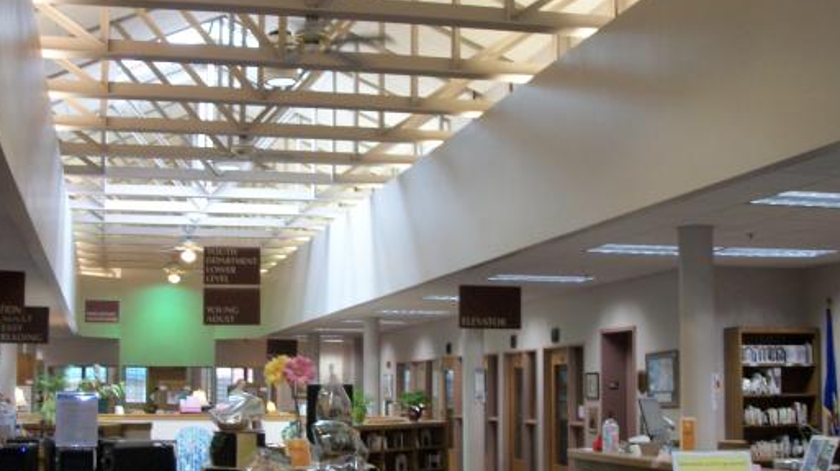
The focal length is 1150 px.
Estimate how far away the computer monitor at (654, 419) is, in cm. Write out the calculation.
Endpoints: (640, 396), (667, 444)
True span ~ 46.3 cm
Span in the image = sqrt((667 - 640)**2 + (444 - 396)**2) = 55 px
Depth = focal length * true span / span in the image = 1150 * 46.3 / 55 = 968.1 cm
